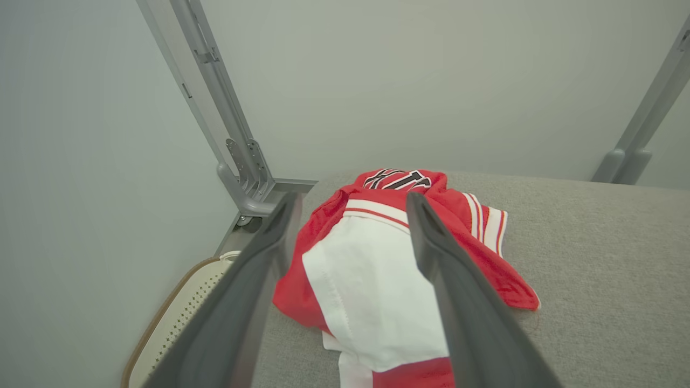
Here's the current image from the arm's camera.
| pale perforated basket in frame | Yes |
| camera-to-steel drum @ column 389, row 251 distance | Not in frame |
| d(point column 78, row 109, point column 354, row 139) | 521 millimetres |
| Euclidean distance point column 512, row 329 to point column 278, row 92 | 639 millimetres |
